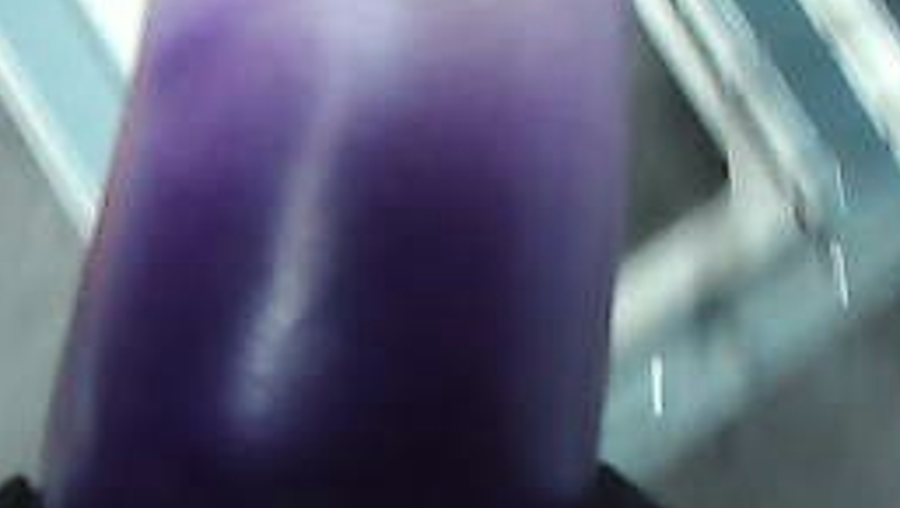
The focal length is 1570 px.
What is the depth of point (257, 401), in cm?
9.6
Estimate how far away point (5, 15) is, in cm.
32.1
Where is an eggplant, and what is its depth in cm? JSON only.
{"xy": [323, 429], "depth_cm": 9.6}
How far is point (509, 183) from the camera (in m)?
0.099
